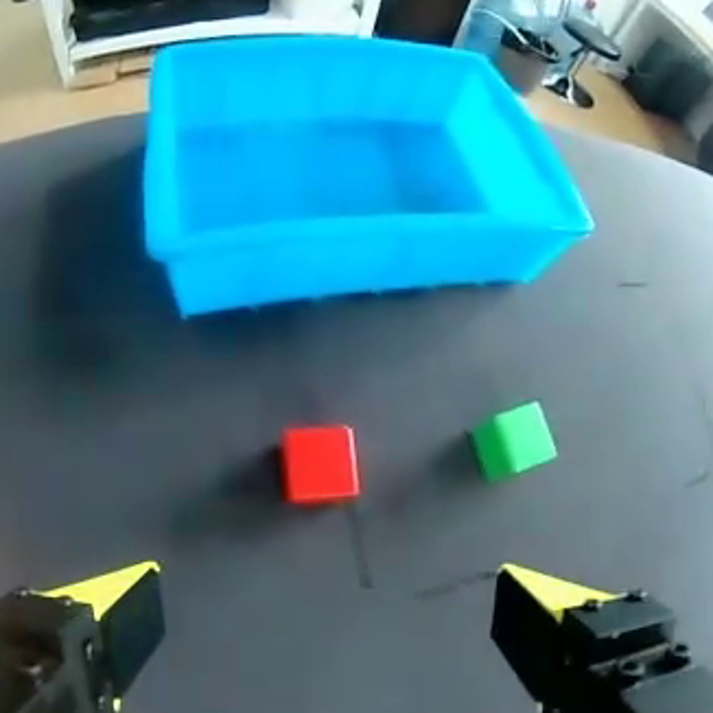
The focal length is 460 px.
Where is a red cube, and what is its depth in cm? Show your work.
Location: (322, 462)
Edge pixels: (316, 424), (322, 503)
Apparent size = √((322 − 316)² + (503 − 424)²) = 79 px
Real size ≈ 3.4 cm
Depth = focal length × real size / apparent size = 460 × 3.4 / 79 = 19.8 cm
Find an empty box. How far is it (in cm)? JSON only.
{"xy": [351, 263], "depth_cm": 21.5}
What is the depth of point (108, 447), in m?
0.211
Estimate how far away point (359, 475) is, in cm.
22.4
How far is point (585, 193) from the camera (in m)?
0.320
